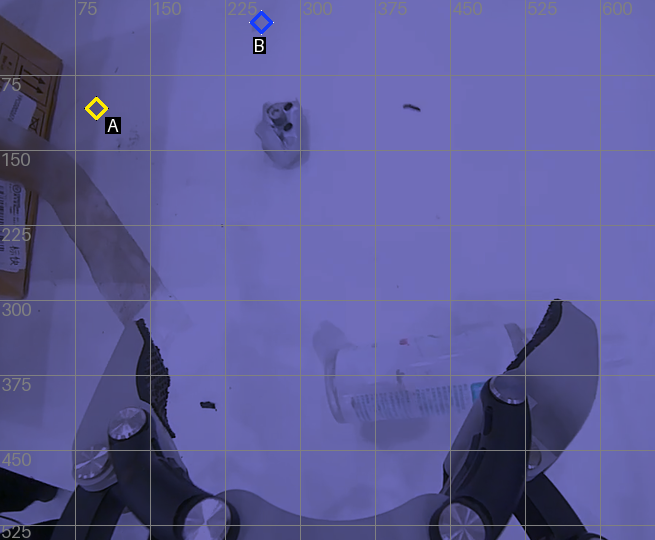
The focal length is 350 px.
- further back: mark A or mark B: mark A
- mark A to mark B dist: 16.5 cm
